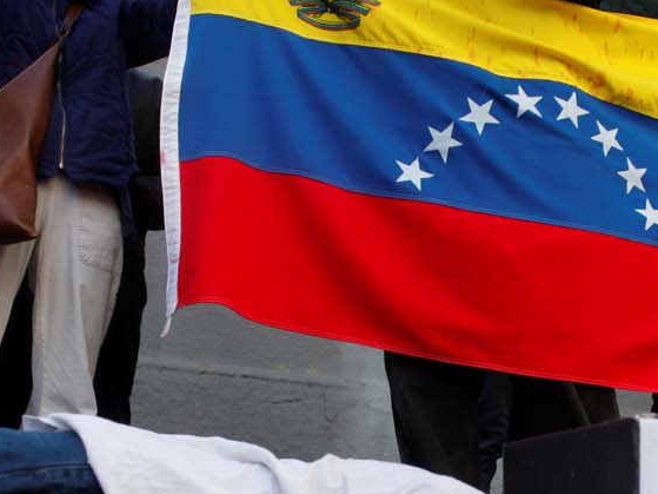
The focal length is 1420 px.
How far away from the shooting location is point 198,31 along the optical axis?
11.0 ft

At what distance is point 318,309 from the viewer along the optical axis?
3239 millimetres

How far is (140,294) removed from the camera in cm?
360

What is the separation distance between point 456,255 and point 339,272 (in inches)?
11.8

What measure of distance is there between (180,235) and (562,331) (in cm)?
96

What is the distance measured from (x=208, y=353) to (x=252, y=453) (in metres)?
2.86

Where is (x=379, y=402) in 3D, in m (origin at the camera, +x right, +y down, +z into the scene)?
(0.18, 0.55, 5.00)

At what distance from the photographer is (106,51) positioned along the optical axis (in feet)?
11.3

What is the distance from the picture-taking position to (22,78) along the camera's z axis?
127 inches

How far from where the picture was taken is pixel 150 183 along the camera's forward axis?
3.45 metres

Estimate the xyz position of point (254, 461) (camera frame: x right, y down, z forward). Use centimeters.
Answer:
(-10, 29, 194)

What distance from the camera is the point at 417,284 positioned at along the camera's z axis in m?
3.33

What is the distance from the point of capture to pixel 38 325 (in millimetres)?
3190

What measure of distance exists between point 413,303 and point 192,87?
70 centimetres

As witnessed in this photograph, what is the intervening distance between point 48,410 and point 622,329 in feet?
4.57

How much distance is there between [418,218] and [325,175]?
9.7 inches

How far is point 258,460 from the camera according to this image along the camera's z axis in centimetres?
194

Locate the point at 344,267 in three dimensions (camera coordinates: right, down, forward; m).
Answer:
(0.04, 0.05, 3.29)
